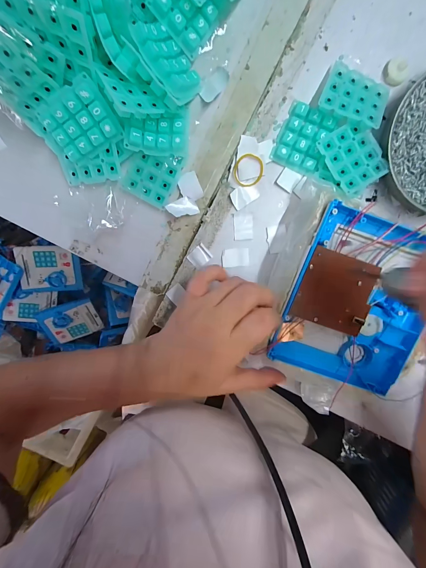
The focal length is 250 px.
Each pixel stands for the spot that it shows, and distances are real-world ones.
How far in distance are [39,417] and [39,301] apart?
0.638 metres

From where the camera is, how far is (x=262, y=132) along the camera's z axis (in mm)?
253

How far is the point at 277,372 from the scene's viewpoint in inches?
9.60

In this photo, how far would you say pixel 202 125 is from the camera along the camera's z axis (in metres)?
0.243

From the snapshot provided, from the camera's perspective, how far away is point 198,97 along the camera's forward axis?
23.9 cm

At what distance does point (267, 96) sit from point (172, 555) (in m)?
0.368

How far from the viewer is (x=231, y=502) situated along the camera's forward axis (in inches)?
6.89

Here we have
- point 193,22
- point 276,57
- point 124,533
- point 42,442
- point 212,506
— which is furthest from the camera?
point 42,442

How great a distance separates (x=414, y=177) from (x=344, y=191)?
74 mm

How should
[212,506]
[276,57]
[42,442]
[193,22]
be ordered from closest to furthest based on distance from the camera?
1. [212,506]
2. [193,22]
3. [276,57]
4. [42,442]

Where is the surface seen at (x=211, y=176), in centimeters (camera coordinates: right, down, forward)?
(-0.1, -10.9, 25.2)

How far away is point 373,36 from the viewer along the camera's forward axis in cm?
23.6

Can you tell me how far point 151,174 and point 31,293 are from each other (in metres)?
0.718

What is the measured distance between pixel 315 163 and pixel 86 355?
29.9 cm

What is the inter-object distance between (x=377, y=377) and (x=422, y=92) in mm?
274

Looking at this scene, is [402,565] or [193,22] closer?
[402,565]

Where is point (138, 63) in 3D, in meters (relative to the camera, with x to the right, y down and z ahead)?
(-0.058, -0.172, 0.195)

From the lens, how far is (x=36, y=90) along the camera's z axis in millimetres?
201

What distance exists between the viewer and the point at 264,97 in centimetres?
24.6

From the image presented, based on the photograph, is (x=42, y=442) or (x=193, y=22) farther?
(x=42, y=442)

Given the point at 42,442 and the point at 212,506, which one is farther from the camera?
the point at 42,442

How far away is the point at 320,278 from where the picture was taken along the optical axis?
24.3cm

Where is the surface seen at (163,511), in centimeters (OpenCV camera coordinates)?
(-3.2, 14.6, 16.1)
